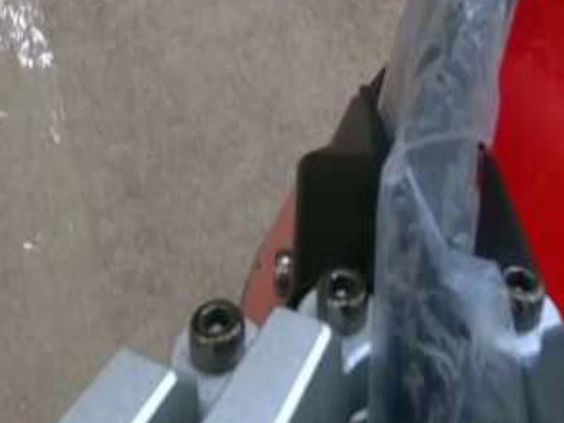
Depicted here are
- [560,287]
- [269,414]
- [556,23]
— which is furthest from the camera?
[560,287]

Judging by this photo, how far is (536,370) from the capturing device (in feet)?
0.291

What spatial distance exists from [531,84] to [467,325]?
0.238ft

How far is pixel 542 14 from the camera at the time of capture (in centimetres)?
13.7

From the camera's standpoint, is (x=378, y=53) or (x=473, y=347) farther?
(x=378, y=53)

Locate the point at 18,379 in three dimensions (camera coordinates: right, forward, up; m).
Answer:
(-0.150, 0.378, -0.071)

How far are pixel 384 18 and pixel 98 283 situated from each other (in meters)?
0.287

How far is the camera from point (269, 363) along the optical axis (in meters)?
0.082

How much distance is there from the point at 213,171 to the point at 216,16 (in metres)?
0.101

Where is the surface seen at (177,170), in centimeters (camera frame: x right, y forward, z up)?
(-7.1, 44.1, 2.2)

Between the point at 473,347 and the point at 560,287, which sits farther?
the point at 560,287

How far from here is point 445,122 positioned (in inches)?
3.91

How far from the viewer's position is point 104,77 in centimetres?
44.8

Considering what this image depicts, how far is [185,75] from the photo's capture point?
46.5cm

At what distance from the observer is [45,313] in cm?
39.3

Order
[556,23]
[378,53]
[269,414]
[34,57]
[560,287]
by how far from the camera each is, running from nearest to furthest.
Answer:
1. [269,414]
2. [556,23]
3. [560,287]
4. [34,57]
5. [378,53]

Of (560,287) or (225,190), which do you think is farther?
(225,190)

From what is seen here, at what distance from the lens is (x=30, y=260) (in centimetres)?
39.9

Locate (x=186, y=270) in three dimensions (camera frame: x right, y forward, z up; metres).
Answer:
(-0.062, 0.422, -0.028)

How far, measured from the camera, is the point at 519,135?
0.478ft

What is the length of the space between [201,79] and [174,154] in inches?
2.06

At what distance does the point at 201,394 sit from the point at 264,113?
1.282 feet

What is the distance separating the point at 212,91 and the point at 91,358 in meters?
0.164
